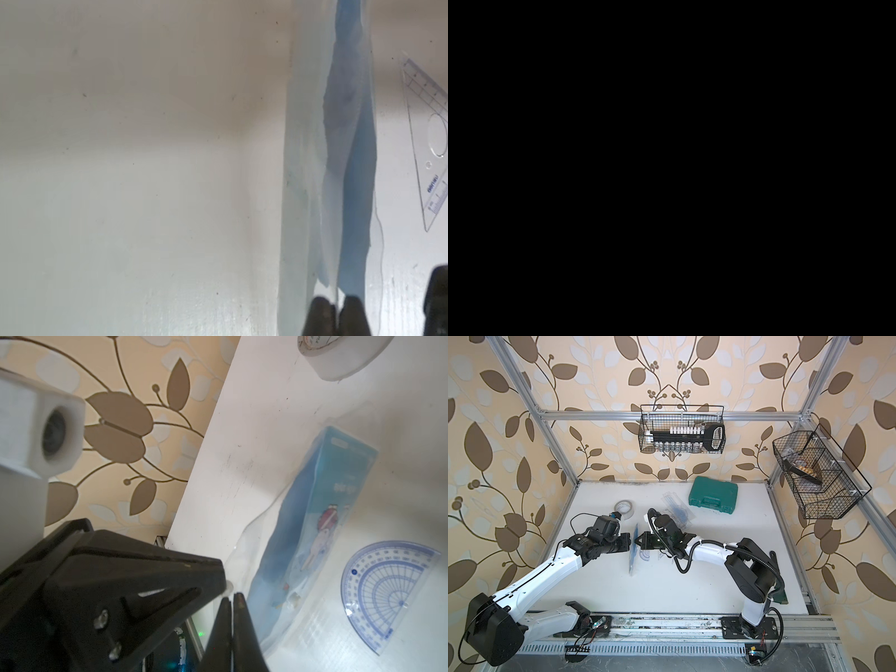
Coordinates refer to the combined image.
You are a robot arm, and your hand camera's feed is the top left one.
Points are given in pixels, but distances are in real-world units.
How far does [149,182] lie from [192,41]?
0.260 feet

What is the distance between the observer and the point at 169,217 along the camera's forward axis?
0.765 ft

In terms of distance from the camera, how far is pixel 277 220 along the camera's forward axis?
23.4 cm

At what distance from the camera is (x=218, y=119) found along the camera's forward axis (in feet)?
0.757

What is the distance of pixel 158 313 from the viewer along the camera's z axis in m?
0.236

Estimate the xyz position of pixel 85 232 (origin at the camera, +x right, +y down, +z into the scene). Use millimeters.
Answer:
(-67, 29, 233)

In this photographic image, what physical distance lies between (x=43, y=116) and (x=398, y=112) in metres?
0.206

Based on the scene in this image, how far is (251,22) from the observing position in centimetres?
22.8

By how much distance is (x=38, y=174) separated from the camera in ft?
0.758

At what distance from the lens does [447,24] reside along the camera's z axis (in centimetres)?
22.6

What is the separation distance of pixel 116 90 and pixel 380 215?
173 millimetres

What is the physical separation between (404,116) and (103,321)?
20.5cm

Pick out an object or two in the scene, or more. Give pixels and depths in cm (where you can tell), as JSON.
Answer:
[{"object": "blue card", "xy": [350, 119]}, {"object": "white worktop", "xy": [35, 119], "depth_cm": 23.0}, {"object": "clear pouch", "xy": [328, 143]}, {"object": "set square", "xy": [439, 143], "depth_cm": 23.1}]

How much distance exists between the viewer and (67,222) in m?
0.233

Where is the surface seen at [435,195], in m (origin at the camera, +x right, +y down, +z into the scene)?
(0.143, 0.020, 0.233)
